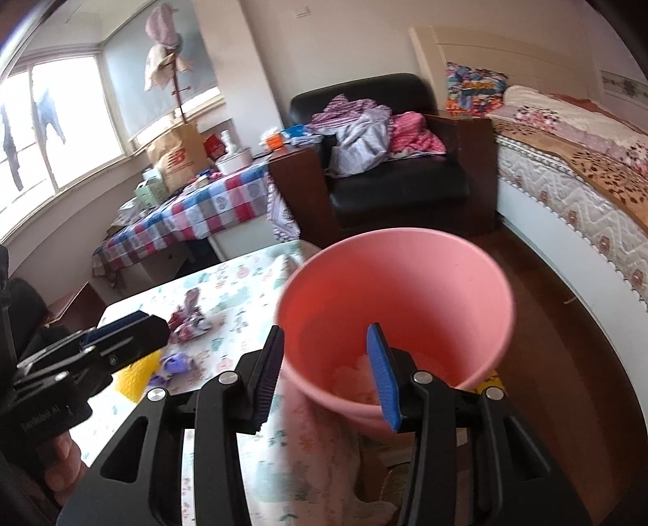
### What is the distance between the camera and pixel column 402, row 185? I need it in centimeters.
Around 89.7 cm.

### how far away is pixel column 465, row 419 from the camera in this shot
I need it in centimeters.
Around 6.0 cm.

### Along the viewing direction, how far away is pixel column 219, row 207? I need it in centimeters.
It's about 98.0 cm away.

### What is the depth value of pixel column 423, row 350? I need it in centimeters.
It's about 32.7 cm away.

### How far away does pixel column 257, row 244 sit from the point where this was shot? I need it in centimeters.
Estimated at 112.5 cm.

